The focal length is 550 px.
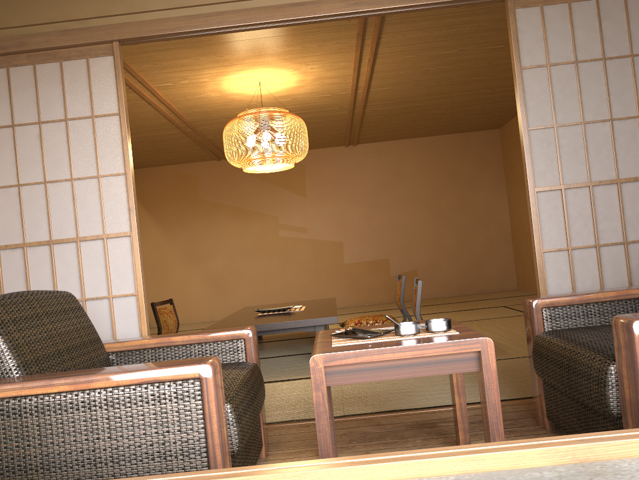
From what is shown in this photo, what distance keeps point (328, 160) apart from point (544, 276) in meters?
6.25

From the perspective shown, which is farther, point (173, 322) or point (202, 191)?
point (202, 191)

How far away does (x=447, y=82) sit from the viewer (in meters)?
5.87

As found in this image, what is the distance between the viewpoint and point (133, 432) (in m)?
1.50

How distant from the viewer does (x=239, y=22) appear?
2.66 meters

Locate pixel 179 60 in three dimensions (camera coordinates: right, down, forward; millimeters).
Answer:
(-1137, -1541, 4492)

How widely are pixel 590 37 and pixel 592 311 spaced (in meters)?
2.34

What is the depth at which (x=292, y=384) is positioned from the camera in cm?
356

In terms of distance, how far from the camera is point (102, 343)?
7.32ft

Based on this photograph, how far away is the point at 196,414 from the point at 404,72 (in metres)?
4.61

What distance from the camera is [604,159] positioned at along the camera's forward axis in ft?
11.3

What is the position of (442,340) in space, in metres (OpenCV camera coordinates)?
(0.36, 0.26, 1.63)

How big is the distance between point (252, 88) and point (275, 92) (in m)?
0.30

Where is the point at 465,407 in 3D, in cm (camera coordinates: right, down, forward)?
(55, 58, 207)

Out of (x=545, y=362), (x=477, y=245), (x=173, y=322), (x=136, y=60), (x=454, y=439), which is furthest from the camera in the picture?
(x=477, y=245)

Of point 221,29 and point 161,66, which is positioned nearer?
point 221,29

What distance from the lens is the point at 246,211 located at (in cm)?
864

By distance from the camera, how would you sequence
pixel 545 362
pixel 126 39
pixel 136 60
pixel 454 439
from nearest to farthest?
pixel 545 362 → pixel 454 439 → pixel 126 39 → pixel 136 60

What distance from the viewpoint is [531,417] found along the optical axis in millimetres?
2393

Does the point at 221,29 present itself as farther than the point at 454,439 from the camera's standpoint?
Yes

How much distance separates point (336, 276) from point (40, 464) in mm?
7160

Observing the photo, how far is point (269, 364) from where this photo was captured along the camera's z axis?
4.37m

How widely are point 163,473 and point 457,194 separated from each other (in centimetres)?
765
